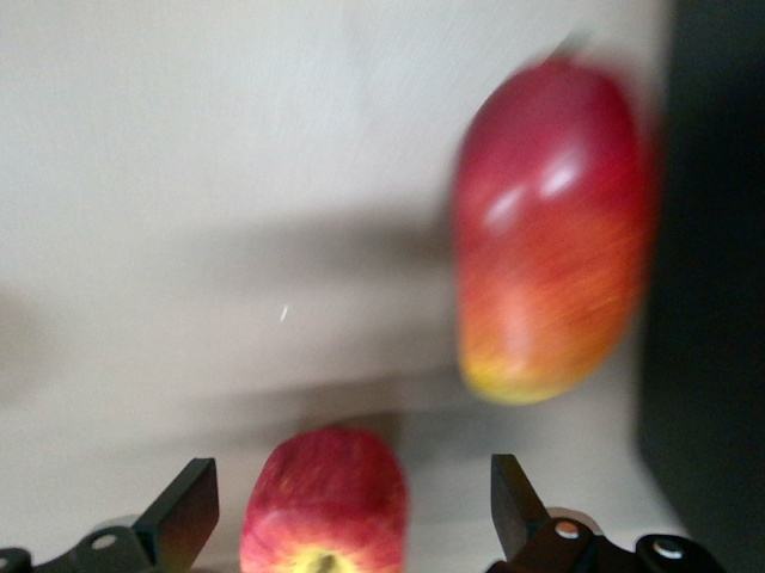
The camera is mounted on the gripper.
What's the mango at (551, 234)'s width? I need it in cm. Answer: It's about 6.2cm across.
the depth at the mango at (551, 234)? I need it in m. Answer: Its depth is about 0.133m.
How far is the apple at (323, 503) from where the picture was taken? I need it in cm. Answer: About 16.1cm from the camera.
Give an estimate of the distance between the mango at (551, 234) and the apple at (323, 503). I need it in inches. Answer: About 4.6in apart.
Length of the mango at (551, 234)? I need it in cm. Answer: About 10.9cm, I think.
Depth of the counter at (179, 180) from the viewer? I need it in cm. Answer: The counter at (179, 180) sits about 18.4cm away.
